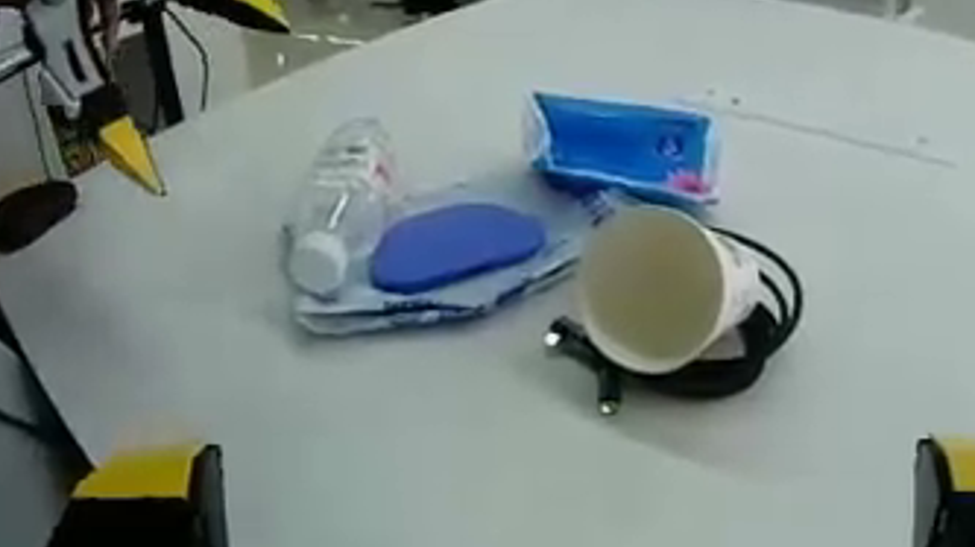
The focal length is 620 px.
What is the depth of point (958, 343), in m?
0.299
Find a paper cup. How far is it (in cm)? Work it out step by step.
Pixel: (663, 285)
Edges: (600, 227), (714, 341)
Size in the image = sqrt((714 - 600)^2 + (341 - 227)^2) = 161 px
Actual size: about 7.2 cm
Depth = focal length * actual size / size in the image = 620 * 7.2 / 161 = 27.7 cm
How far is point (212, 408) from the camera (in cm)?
26.4
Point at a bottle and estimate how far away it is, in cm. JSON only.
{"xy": [344, 200], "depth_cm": 35.0}
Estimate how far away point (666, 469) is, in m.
0.246
